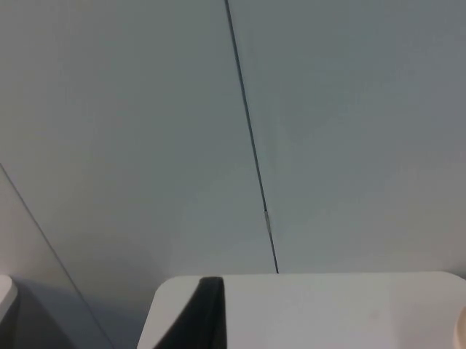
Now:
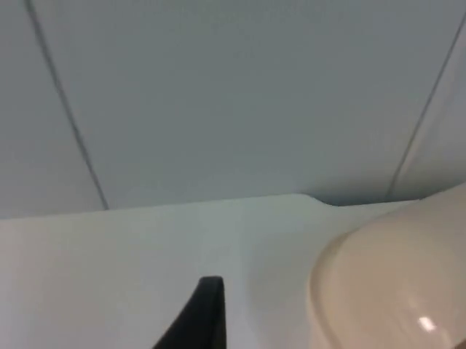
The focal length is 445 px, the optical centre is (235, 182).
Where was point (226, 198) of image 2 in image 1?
[377, 275]
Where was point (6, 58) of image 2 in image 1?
[234, 160]
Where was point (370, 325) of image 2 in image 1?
out of view
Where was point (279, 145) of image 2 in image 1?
[426, 229]
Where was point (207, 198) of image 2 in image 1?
[360, 273]
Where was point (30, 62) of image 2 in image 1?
[248, 163]
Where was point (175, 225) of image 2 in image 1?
[333, 292]
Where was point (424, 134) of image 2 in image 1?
out of view
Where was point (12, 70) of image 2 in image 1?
[236, 168]
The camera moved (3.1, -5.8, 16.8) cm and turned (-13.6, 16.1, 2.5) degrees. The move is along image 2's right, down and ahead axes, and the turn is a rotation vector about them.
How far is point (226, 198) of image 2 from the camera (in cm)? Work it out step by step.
Same point in image 1: (377, 275)
Lens distortion: small
Corrected for the turn = (377, 275) rotated by (13.6, -16.1, -2.5) degrees = (247, 162)
Disparity in y = 162 - 198 = -36 px
Pixels from centre = 162 - 182 = -20 px
Depth = (focal length × move down - pixels from centre × move ahead) / disparity = (445 × (-5.8) - (-20) × 16.8) / (-36) = (-2581 - (-336)) / (-36) = -2245 / (-36) = 62.4 cm
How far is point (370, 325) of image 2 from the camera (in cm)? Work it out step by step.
Same point in image 1: out of view, so can't triangulate
Estimated depth ≈ 31.6 cm
